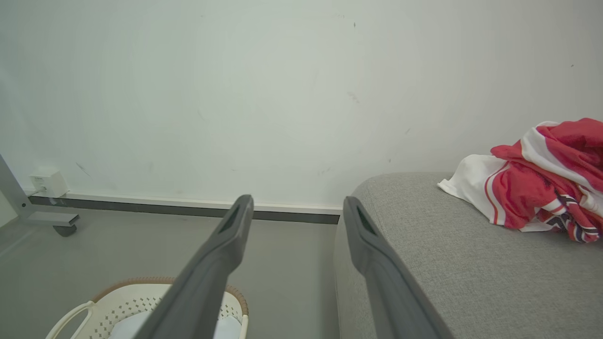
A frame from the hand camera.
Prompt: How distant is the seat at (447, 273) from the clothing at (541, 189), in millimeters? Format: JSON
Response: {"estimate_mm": 141}

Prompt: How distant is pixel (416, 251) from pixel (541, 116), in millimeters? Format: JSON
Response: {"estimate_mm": 642}

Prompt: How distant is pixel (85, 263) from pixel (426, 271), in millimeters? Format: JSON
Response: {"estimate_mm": 881}

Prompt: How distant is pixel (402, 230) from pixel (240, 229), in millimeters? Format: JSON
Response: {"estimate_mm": 280}

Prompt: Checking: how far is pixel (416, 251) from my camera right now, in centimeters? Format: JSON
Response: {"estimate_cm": 28.0}

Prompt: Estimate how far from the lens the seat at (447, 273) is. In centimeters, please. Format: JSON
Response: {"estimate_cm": 24.5}

